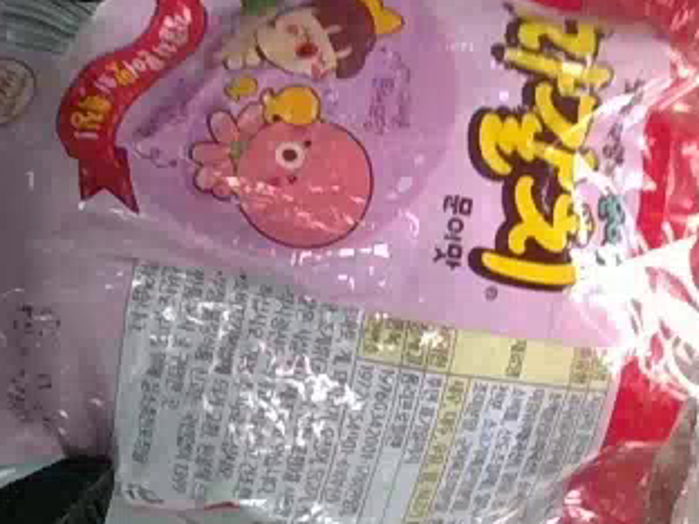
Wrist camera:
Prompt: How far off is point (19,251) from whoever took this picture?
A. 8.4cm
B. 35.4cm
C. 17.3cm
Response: C.

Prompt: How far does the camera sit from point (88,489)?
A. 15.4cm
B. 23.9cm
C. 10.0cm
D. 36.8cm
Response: A.

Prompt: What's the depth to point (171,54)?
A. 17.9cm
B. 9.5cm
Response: A.

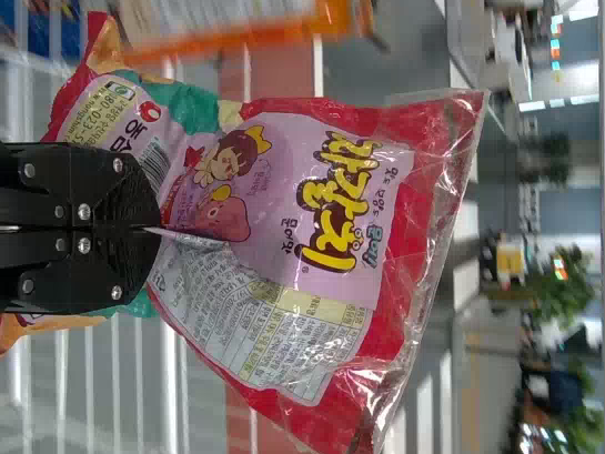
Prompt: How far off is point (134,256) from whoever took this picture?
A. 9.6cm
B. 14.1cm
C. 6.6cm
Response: B.

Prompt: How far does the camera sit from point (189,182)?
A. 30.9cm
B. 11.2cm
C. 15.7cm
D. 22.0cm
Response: C.

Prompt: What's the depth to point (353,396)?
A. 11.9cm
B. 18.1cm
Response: A.

